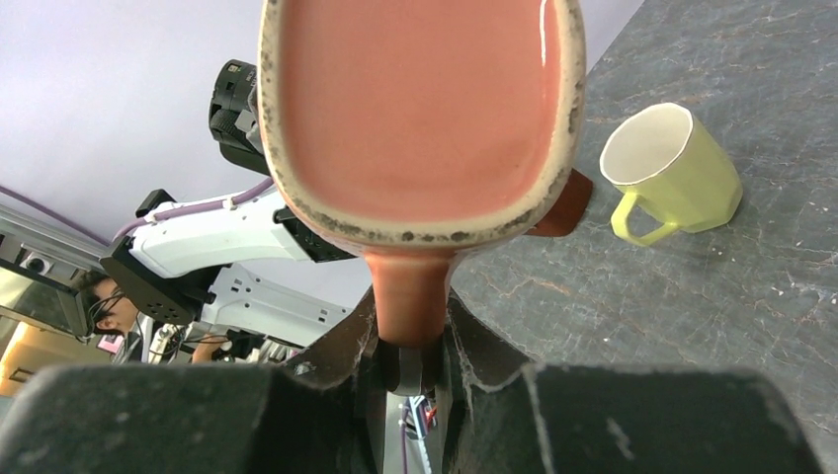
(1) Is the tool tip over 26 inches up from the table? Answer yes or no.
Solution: no
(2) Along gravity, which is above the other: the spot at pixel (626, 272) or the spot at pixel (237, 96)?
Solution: the spot at pixel (237, 96)
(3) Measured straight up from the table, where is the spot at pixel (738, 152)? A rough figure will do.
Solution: about 0 inches
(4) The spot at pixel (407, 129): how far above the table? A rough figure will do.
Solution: about 14 inches
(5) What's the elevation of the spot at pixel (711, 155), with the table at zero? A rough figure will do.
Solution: about 3 inches
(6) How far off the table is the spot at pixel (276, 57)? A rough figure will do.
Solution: about 15 inches
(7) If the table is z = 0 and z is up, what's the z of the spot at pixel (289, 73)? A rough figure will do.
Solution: about 15 inches
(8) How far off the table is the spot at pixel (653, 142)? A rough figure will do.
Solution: about 4 inches
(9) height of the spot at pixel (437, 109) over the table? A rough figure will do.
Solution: about 14 inches
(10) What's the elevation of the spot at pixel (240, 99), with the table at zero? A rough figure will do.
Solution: about 16 inches
